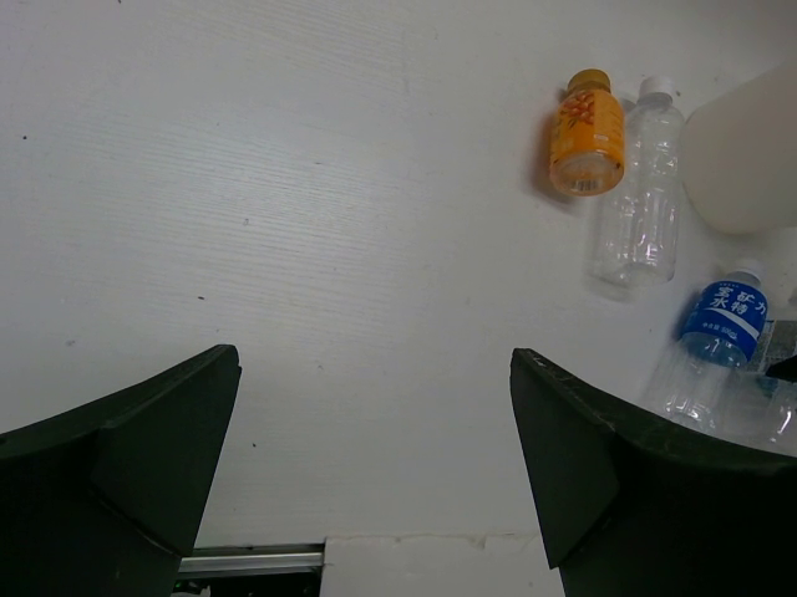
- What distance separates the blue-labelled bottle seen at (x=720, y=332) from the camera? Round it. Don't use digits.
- nineteen inches
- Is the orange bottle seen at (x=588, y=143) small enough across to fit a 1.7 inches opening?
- nope
